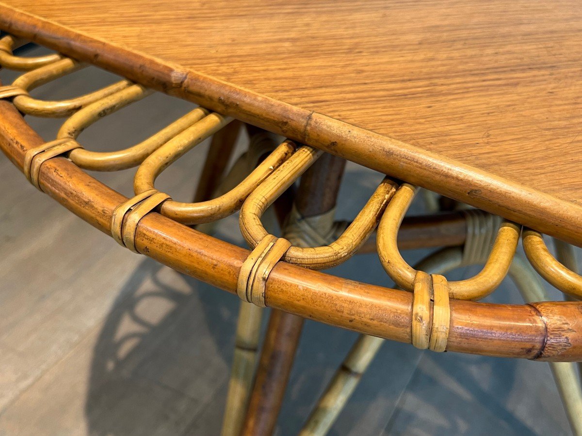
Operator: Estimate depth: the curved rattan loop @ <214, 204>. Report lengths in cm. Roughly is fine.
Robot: 50 cm
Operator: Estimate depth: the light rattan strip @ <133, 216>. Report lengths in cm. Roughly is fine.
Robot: 49 cm
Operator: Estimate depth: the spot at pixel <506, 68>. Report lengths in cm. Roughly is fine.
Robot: 59 cm
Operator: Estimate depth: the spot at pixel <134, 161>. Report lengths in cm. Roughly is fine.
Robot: 54 cm
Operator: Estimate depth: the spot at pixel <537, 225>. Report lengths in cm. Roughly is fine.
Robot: 50 cm
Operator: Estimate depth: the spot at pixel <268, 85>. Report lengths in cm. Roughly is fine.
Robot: 56 cm
